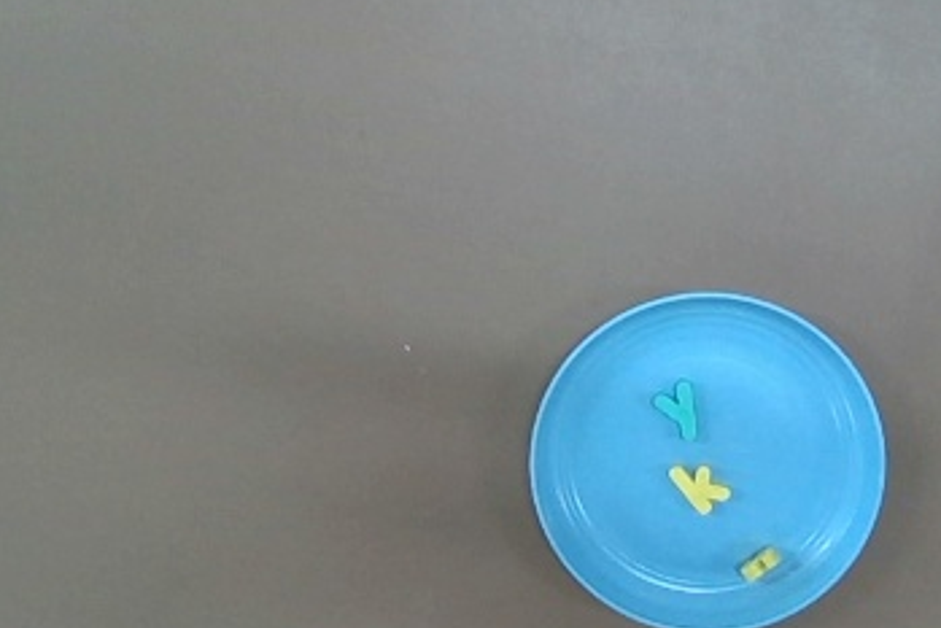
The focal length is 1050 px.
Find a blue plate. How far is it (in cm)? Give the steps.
Location: (705, 432)
Edge pixels: (532, 464), (883, 464)
Size in pixels = 883 − 532 = 351 px
Physical size ≈ 19.6 cm
Distance = focal length × physical size ÷ size in pixels = 1050 × 19.6 ÷ 351 = 58.6 cm
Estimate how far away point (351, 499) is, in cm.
62.2
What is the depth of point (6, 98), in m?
0.60
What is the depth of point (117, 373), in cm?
61.8
